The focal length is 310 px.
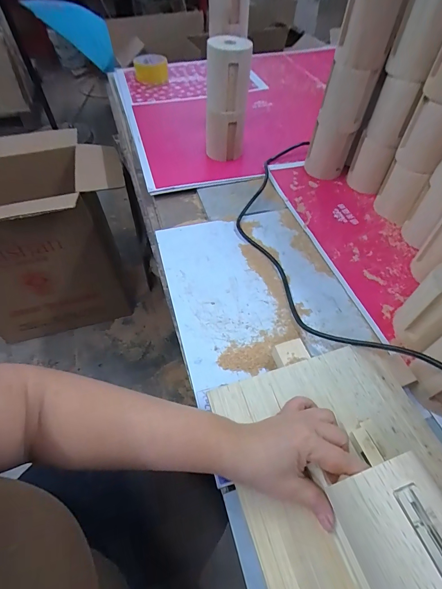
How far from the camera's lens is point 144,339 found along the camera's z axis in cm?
118.9

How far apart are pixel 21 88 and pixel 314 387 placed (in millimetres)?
2458

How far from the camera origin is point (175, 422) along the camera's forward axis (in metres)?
0.27

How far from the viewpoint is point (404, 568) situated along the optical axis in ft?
0.66

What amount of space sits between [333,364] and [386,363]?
0.06 meters

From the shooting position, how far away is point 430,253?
471 mm

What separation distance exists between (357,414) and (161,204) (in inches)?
19.10

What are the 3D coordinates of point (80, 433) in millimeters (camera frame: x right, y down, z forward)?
(-116, 114, 257)

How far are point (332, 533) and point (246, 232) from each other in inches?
16.95

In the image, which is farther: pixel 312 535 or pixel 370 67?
pixel 370 67

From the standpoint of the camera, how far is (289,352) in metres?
0.38

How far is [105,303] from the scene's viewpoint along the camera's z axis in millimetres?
1144

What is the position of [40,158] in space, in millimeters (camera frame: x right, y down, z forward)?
(-533, -402, 926)

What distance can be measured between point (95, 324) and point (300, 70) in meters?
1.24

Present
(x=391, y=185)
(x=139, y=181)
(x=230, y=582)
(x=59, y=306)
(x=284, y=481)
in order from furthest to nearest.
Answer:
(x=59, y=306), (x=230, y=582), (x=139, y=181), (x=391, y=185), (x=284, y=481)

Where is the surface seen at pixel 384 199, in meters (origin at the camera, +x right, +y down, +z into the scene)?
(0.307, -0.179, 0.589)

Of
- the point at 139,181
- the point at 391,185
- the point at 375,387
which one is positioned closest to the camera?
the point at 375,387

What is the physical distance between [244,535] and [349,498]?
127 mm

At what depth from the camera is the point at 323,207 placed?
60.9cm

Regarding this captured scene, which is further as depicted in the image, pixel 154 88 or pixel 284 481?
pixel 154 88

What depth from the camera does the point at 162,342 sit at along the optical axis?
3.831 ft

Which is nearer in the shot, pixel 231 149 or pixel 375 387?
pixel 375 387

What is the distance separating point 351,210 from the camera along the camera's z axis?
605 millimetres
